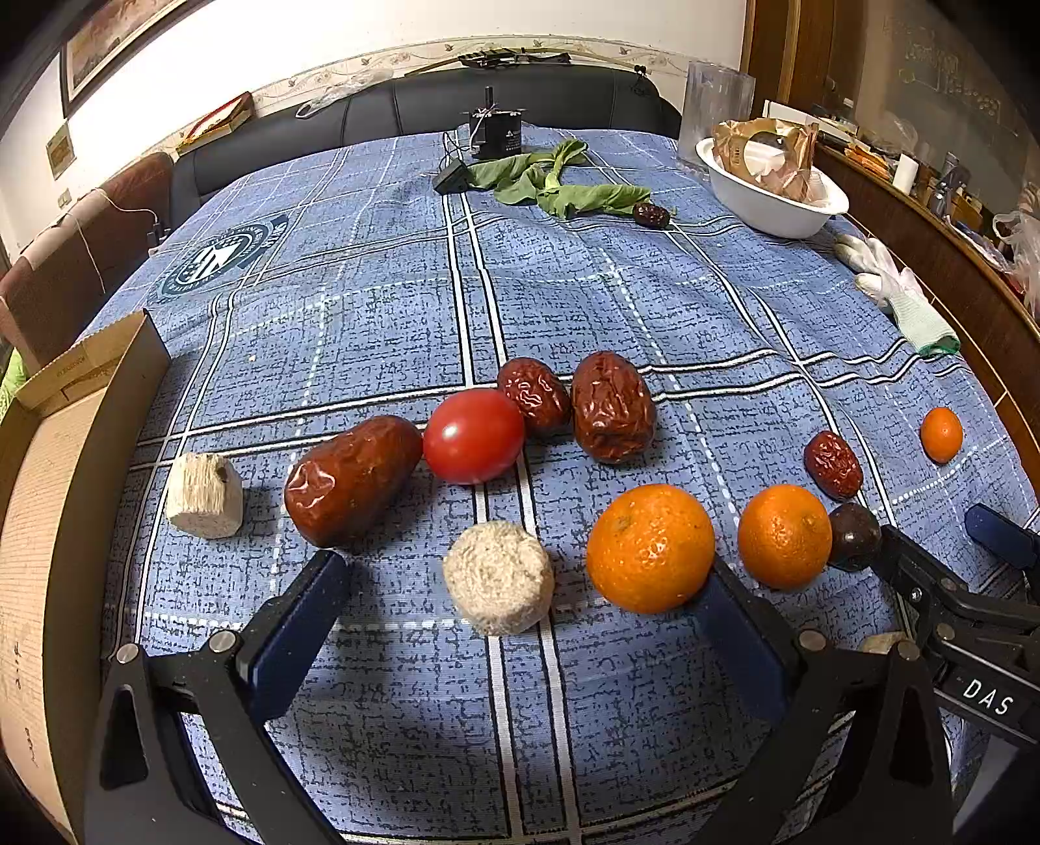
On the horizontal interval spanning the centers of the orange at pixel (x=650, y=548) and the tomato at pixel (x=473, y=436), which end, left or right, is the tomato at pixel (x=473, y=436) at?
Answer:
left
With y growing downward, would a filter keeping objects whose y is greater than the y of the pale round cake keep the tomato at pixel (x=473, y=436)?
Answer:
no
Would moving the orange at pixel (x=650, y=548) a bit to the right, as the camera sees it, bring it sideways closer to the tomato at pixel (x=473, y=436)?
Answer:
no
